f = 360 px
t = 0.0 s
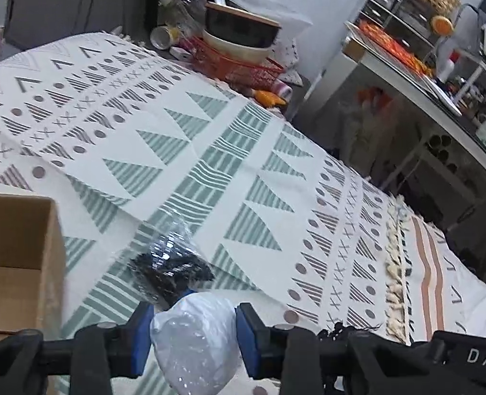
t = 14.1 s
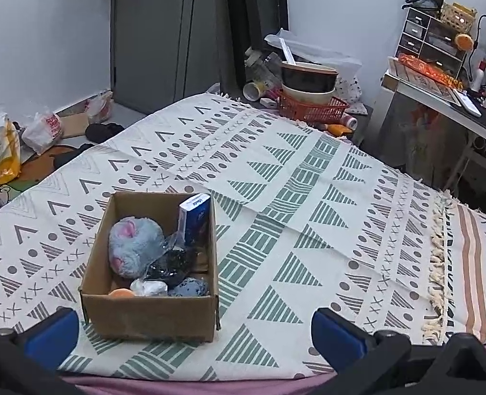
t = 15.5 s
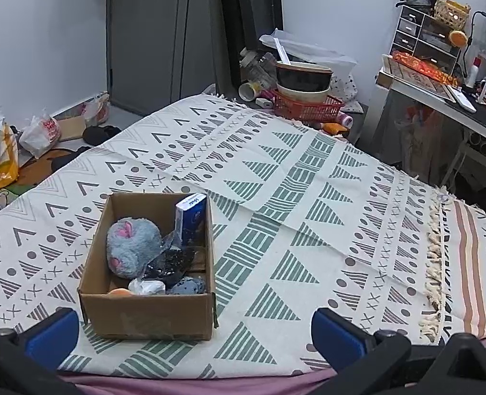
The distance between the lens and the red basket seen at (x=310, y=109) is 95 cm.
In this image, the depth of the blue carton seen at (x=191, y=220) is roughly 49 cm.
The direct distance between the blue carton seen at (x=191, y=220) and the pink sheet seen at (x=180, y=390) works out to 23 cm.
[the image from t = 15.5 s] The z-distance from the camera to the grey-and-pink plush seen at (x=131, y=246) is 46 cm.
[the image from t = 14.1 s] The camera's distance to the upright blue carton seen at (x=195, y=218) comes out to 49 cm.
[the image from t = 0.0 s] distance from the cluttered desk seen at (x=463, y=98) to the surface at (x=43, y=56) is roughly 94 cm
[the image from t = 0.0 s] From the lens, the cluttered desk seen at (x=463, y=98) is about 76 cm away.
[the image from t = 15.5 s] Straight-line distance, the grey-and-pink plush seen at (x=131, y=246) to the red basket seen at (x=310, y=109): 67 cm.
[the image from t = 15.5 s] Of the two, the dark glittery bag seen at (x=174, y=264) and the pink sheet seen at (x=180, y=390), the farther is the dark glittery bag.
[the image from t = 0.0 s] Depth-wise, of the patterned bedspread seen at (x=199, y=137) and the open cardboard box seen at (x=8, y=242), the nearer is the open cardboard box.
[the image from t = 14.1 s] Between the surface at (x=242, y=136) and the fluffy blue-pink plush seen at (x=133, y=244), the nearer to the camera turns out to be the fluffy blue-pink plush seen at (x=133, y=244).
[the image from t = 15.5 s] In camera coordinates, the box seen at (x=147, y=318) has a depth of 38 cm.
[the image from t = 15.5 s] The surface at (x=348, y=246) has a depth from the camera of 61 cm.
